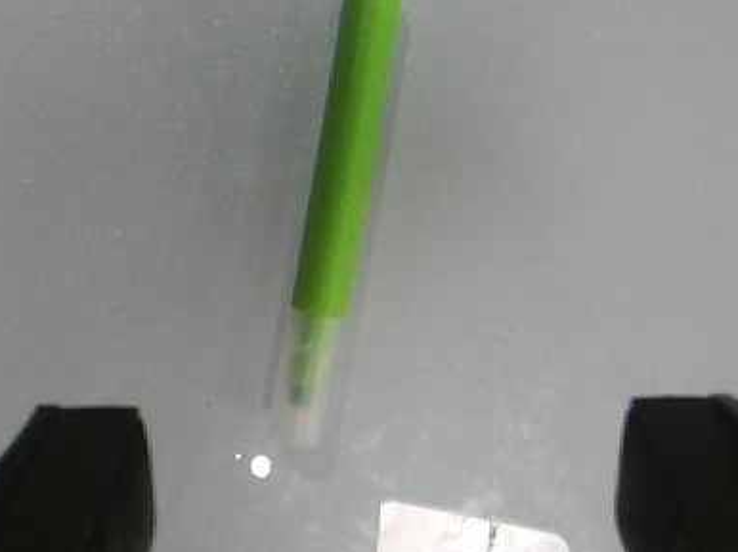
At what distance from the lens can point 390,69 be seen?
0.264 metres

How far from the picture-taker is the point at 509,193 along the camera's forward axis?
10.43 inches

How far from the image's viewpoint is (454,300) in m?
0.265

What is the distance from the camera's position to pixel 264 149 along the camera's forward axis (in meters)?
0.262

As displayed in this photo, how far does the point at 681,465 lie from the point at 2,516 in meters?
0.067

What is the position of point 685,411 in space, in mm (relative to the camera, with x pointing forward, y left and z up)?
(107, -35, -15)

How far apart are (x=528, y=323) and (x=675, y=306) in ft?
0.137

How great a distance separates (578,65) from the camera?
0.870 ft

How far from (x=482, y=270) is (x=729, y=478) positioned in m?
0.171

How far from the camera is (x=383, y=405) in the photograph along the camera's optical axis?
26.4cm

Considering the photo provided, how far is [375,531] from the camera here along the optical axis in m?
0.264

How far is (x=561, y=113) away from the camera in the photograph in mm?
265

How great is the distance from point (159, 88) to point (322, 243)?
64 mm

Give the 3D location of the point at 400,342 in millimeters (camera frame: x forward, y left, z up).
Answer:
(264, -9, -19)

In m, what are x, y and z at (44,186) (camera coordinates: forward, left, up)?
(0.259, 0.089, 0.025)

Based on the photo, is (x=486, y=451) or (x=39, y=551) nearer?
(x=39, y=551)

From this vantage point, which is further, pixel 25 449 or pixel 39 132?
pixel 39 132

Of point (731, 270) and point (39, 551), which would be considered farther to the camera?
point (731, 270)

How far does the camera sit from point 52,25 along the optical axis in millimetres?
259
